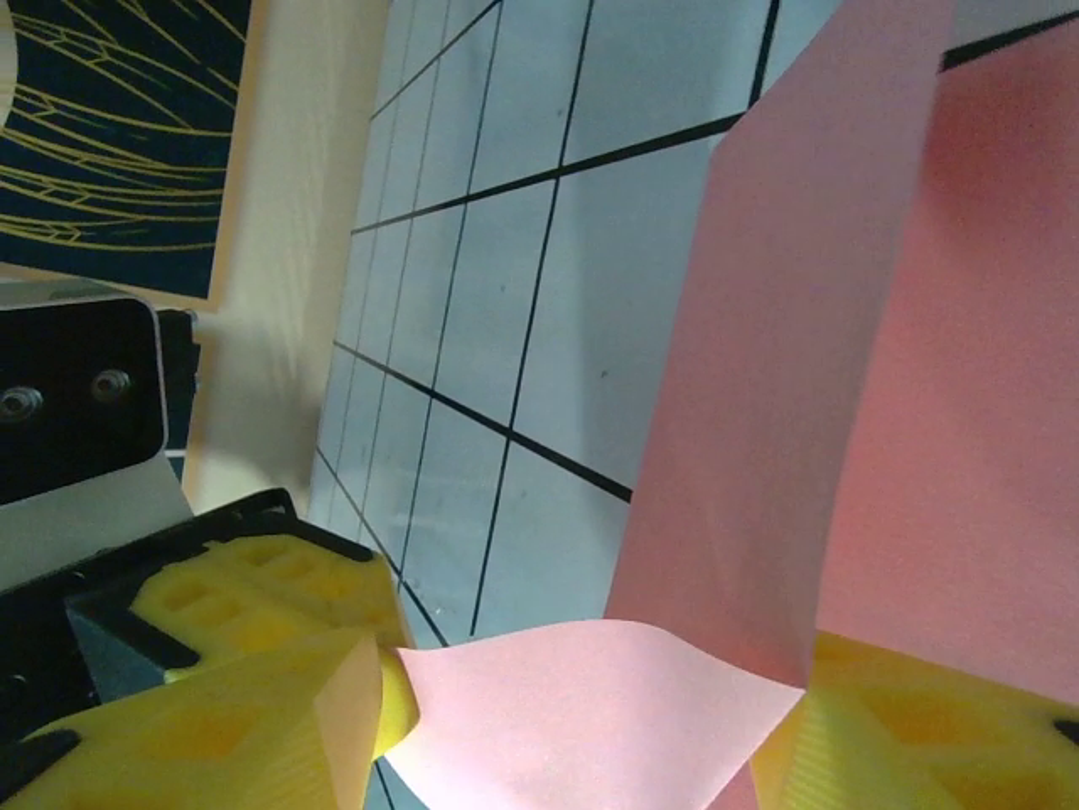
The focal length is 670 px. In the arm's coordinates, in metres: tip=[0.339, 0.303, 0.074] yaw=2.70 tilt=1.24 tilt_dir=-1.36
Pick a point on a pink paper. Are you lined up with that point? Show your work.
Pink paper: pixel (953, 552)
Going straight down, the gripper lands at: (847, 657)
Offset right in the picture: about 0.024 m
Offset up in the picture: about 0.015 m
Picture right, in the arm's axes = (cos(yaw), sin(yaw)) = (cos(2.70), sin(2.70)) = (-0.904, 0.427)
Picture up, in the arm's axes = (-sin(yaw), cos(yaw)) = (-0.427, -0.904)
Move = offset right * picture right + offset up * picture up = 0.024 * (-0.904, 0.427) + 0.015 * (-0.427, -0.904) = (-0.028, -0.003) m
New position = tip + move = (0.339, 0.303) + (-0.028, -0.003) = (0.311, 0.300) m
Distance to move = sqrt((-0.028)^2 + (-0.003)^2) = 0.028 m
Lined up (within 0.02 m)? 0.028 >= 0.02, so no
